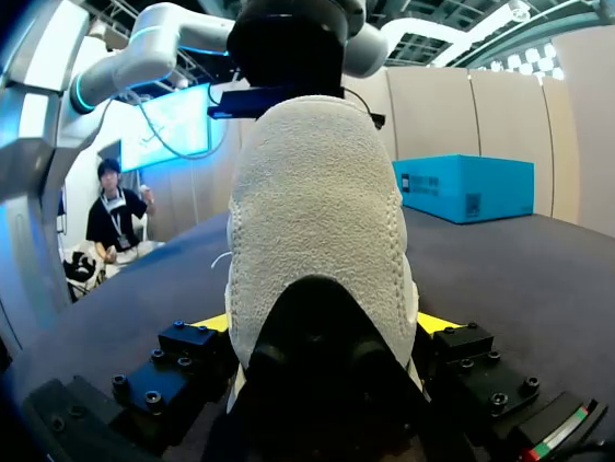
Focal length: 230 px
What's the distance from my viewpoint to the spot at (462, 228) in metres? 0.36 m.
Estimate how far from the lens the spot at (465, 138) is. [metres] 1.54 m.
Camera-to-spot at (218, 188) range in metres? 1.90 m.
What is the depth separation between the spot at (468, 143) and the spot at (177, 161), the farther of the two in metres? 0.28 m.
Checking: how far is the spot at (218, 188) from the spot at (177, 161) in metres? 0.51 m.
